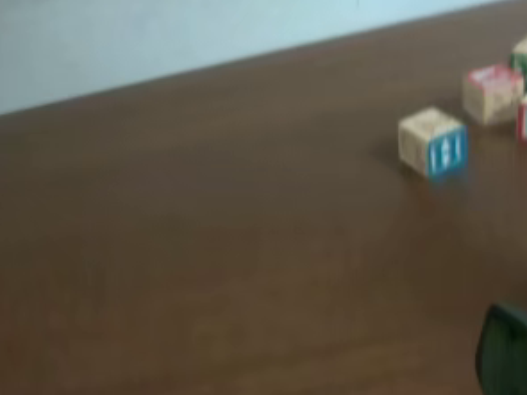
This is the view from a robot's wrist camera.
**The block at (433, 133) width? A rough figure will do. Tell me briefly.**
0.04 metres, roughly.

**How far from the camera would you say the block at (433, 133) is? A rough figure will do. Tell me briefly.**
The block at (433, 133) sits about 0.38 metres away.

